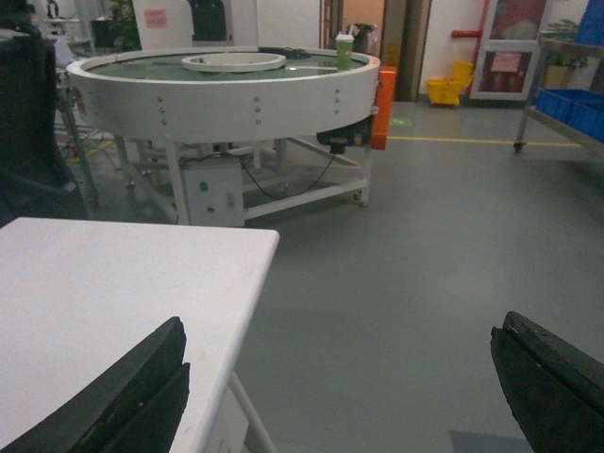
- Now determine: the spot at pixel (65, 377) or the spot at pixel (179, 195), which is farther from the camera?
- It would be the spot at pixel (179, 195).
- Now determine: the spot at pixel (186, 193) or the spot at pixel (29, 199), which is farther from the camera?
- It would be the spot at pixel (186, 193).
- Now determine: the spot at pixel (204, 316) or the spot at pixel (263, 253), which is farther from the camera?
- It would be the spot at pixel (263, 253).
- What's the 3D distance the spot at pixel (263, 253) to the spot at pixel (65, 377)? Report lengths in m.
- It comes to 0.296 metres.
